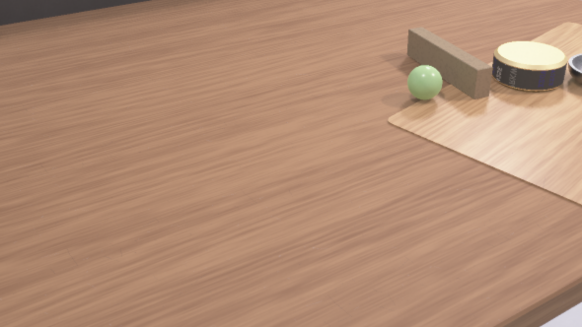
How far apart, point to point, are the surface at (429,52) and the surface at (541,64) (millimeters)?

136

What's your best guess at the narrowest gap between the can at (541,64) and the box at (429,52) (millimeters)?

30

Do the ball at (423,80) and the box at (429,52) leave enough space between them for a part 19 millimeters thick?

Yes.

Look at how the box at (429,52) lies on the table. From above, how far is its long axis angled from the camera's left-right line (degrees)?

69

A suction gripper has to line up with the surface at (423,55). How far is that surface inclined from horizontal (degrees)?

90

